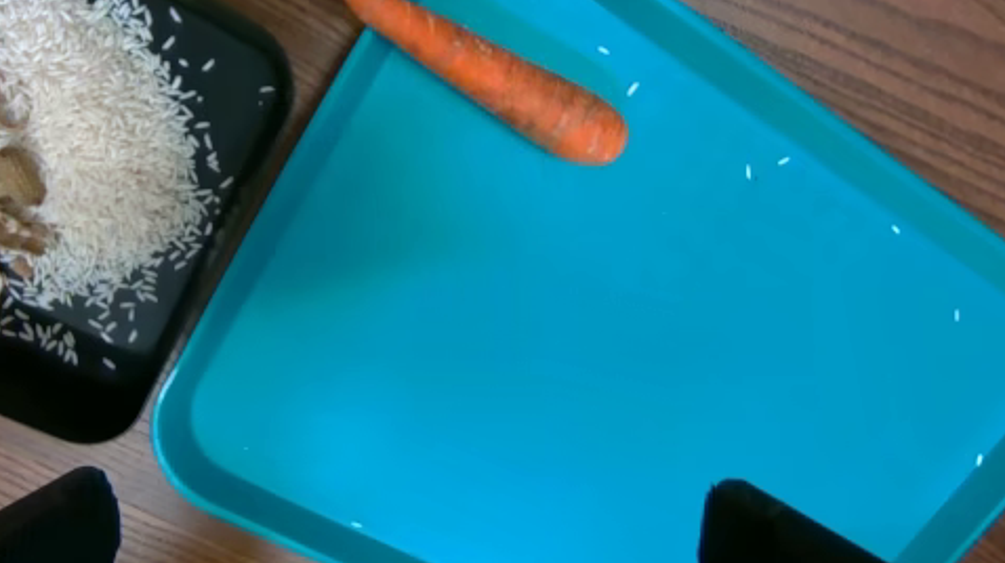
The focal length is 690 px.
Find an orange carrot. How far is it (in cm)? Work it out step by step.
Position in the image: (562, 116)
Edges: (354, 12), (624, 148)
Size in pixels = sqrt((624 - 354)^2 + (148 - 12)^2) = 302 px
Real size ≈ 12.0 cm
Distance from the camera = focal length * real size / size in pixels = 690 * 12.0 / 302 = 27.4 cm
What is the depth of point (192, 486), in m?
0.319
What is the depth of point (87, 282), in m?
0.299
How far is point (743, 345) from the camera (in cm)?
33.6
